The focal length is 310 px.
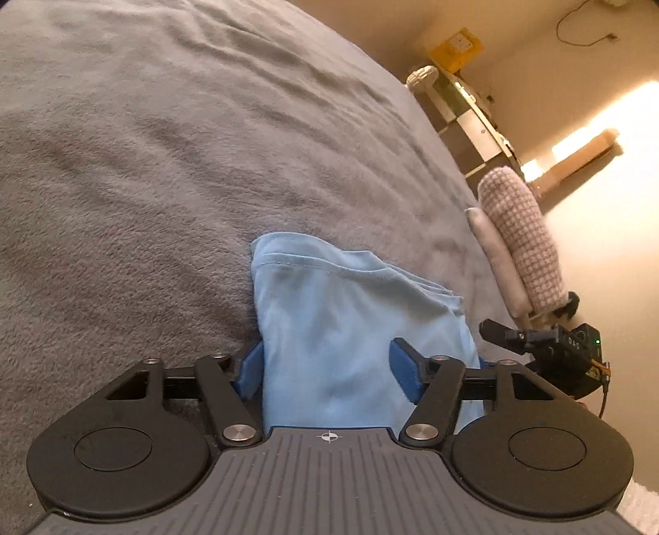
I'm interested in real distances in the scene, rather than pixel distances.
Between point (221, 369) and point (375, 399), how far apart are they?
0.103 metres

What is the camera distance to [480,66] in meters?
1.501

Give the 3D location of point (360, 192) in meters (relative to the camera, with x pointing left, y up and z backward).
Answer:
(-0.027, 0.071, -0.283)

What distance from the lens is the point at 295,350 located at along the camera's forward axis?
144 millimetres

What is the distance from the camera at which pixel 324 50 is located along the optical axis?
0.451 meters

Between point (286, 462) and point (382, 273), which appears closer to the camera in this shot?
point (286, 462)

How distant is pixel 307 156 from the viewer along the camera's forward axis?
0.815 ft

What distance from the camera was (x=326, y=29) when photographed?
23.46 inches

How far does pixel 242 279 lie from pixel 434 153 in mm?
605

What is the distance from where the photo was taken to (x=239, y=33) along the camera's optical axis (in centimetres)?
26.8

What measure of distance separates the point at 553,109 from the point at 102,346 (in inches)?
82.36

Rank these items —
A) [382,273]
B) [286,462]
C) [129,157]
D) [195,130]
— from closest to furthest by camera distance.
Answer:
[286,462]
[129,157]
[195,130]
[382,273]

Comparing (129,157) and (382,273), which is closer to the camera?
(129,157)

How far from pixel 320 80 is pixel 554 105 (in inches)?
70.16

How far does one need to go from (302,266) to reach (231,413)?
0.108 m

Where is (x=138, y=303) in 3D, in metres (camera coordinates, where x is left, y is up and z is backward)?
(0.081, -0.015, -0.109)

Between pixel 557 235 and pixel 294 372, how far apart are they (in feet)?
5.593

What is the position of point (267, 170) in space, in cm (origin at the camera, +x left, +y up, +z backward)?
(4.6, 6.8, -20.5)

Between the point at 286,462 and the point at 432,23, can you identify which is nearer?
the point at 286,462

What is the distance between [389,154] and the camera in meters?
0.396

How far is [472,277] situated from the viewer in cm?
40.8

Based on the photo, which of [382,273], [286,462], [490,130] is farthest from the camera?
[490,130]

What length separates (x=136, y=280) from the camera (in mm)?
112
